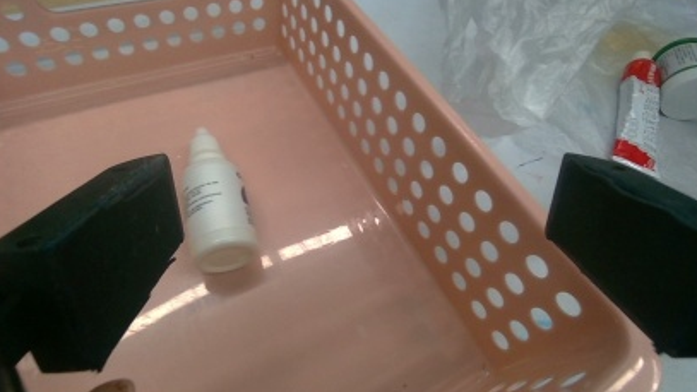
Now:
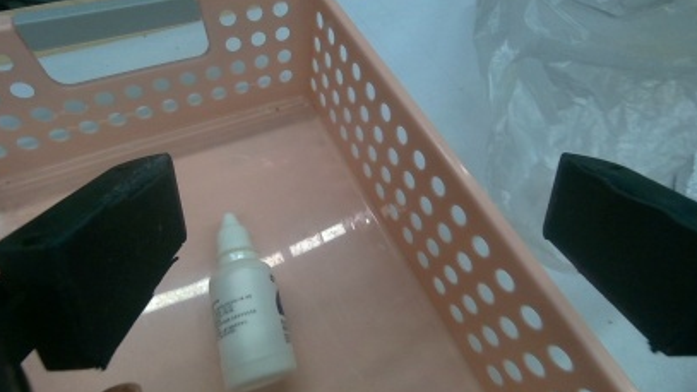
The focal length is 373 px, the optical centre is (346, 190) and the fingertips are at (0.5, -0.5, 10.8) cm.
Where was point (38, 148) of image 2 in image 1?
[26, 75]
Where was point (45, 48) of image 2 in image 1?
out of view
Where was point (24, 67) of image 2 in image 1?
out of view
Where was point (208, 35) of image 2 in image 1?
out of view
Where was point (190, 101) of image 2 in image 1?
[170, 42]
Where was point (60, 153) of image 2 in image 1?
[47, 82]
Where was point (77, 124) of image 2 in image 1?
[63, 54]
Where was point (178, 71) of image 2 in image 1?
[158, 8]
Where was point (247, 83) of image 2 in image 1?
[223, 27]
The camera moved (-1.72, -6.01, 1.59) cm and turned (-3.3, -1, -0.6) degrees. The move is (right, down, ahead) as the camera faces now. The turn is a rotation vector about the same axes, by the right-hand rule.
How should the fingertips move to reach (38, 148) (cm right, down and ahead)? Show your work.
In image 1: (26, 75)
Lens distortion: small
Without the rotation = (26, 75) rotated by (3.3, 1, 0.6) degrees = (32, 50)
Shift in y = 50 − 148 = -98 px
Pixels from centre = 50 − 190 = -140 px
Depth = (focal length × move down − pixels from centre × move ahead) / shift = (373 × (-6.01) − (-140) × 1.59) / (-98) = (-2241.73 − (-222.6)) / (-98) = -2019.13 / (-98) = 20.6 cm
Right of the camera ≈ -17.2 cm
Down from the camera ≈ -2.4 cm
Offset = (right, down, depth) − fingertips = (-17.2, -2.4, 20.6) − (0.5, -0.5, 10.8) = (-17.7, -1.9, 9.8) cm
Is that point where the fingertips would close? no
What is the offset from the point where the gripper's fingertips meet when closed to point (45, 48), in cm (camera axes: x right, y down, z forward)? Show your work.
In image 1: out of view, so can't triangulate
Depth by eye ≈ 17.4 cm
Right of the camera ≈ -14.2 cm
Down from the camera ≈ -6.7 cm
Offset = (right, down, depth) − fingertips = (-14.2, -6.7, 17.4) − (0.5, -0.5, 10.8) = (-14.7, -6.2, 6.6) cm
Is that point where the fingertips would close? no
